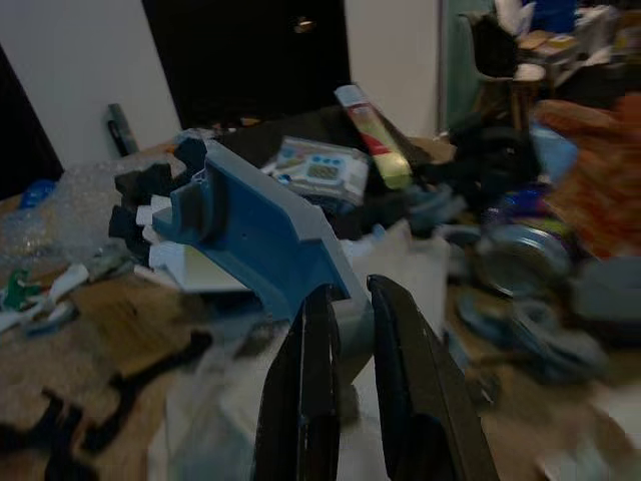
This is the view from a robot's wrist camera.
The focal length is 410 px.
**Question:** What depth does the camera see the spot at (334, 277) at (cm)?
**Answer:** 11.5 cm

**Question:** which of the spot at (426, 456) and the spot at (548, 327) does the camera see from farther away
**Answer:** the spot at (548, 327)

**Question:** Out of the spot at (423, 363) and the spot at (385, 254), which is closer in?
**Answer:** the spot at (423, 363)

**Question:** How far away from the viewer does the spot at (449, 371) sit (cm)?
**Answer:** 7.5 cm

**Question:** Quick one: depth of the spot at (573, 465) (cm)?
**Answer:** 17.9 cm

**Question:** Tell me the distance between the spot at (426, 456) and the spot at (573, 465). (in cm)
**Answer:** 16.2 cm

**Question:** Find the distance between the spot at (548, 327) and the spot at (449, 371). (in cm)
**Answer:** 18.8 cm

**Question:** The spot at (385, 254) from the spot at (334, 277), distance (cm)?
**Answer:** 19.3 cm

